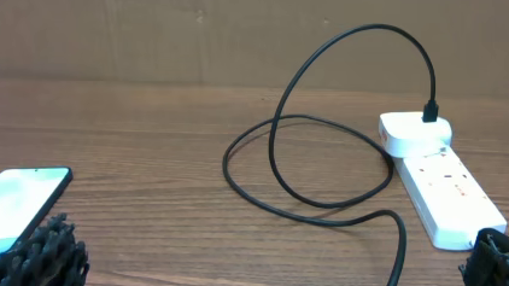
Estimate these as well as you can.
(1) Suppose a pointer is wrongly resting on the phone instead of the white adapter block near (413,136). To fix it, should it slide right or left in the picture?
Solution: right
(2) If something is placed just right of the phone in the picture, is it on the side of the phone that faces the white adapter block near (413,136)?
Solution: yes
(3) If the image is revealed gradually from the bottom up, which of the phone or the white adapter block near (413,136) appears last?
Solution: the white adapter block
